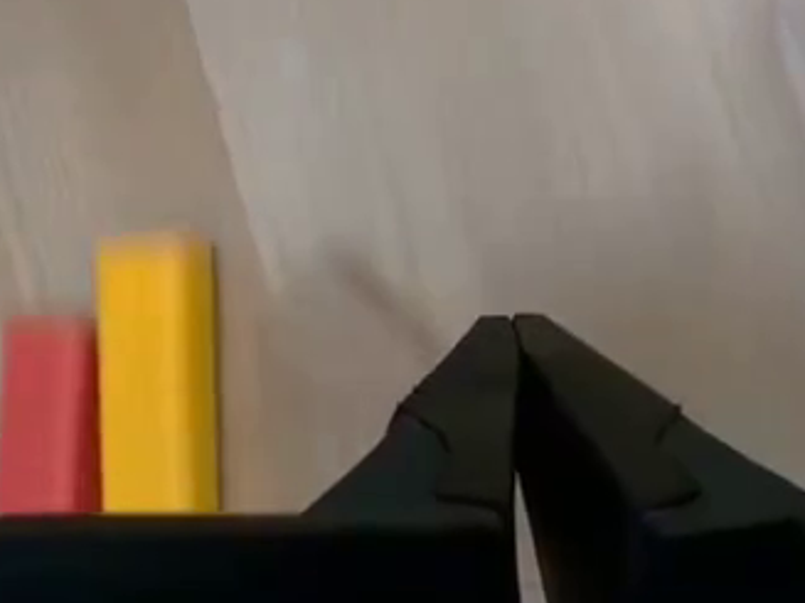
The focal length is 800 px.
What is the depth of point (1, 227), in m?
0.207
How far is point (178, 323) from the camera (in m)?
0.172
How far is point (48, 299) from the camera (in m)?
0.201
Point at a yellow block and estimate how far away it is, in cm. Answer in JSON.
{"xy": [153, 269], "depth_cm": 17.3}
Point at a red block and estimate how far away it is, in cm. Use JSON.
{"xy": [45, 463], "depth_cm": 18.3}
